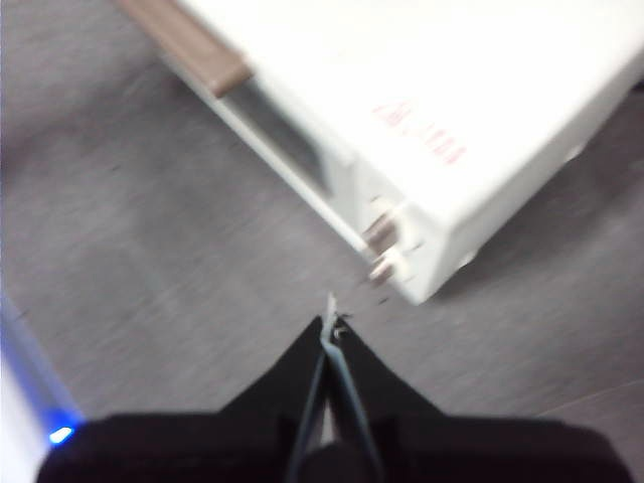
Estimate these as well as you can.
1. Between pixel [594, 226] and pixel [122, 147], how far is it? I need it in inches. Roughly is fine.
Approx. 18 inches
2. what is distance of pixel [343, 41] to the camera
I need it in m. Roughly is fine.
Approx. 0.23 meters
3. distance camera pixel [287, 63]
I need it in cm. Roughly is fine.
Approx. 23 centimeters
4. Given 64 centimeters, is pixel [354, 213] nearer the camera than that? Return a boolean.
True
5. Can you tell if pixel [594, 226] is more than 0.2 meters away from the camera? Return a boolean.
True
